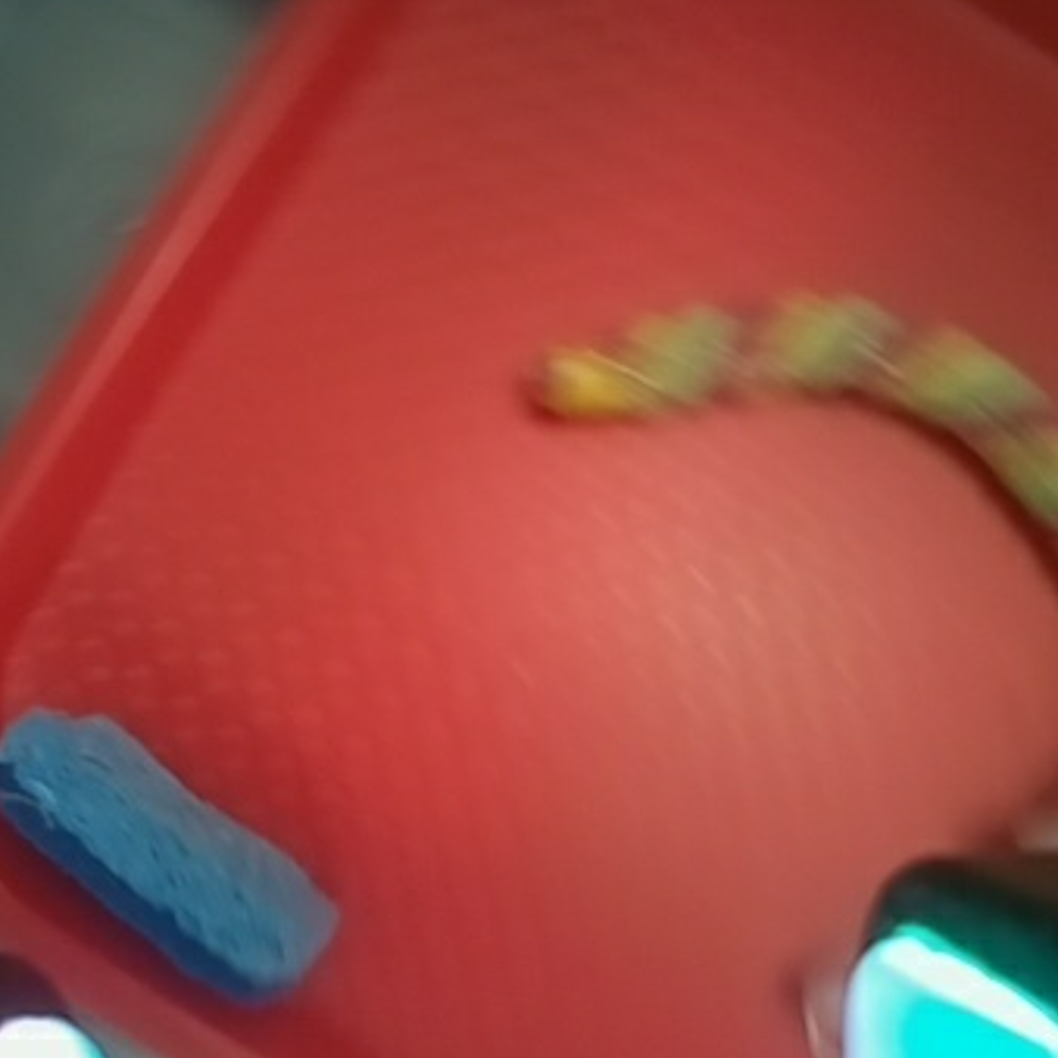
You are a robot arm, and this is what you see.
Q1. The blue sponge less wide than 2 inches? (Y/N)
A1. Y

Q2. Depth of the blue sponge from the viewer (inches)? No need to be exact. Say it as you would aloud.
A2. seven inches

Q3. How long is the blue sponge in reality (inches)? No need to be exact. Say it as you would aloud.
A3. three inches

